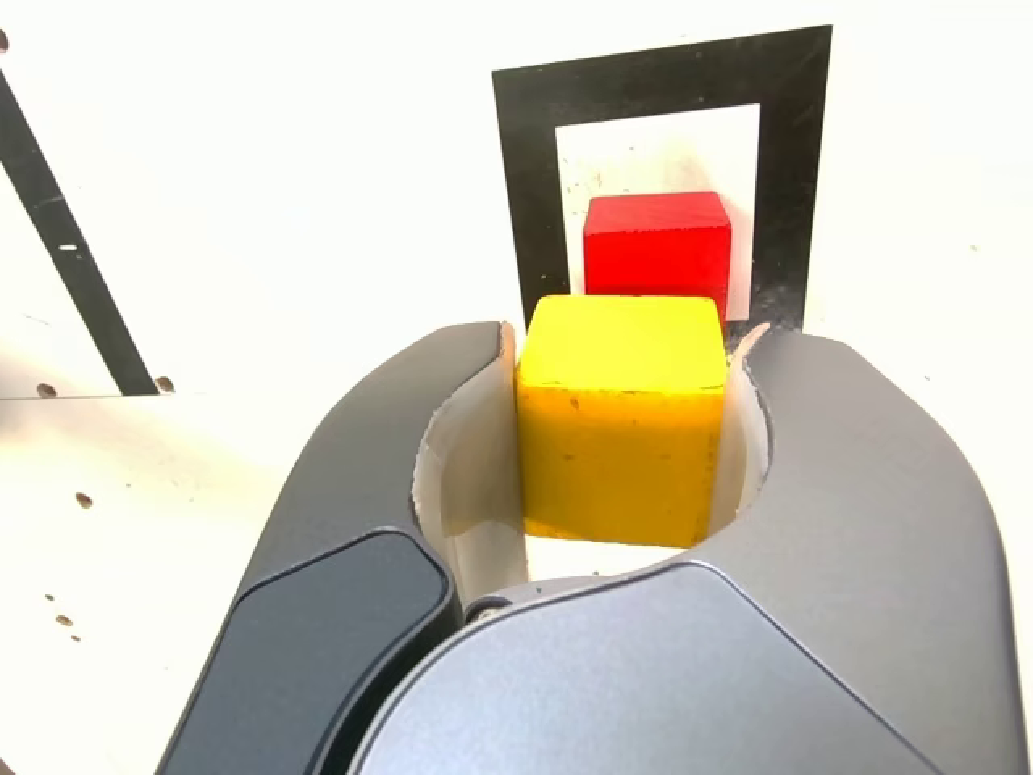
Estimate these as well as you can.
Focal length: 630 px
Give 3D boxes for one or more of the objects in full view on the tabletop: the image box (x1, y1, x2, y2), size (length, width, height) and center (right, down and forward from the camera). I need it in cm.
- red cube: [583, 192, 731, 325]; [3.9, 2.4, 4.5]; [4.1, -4.4, 18.9] cm

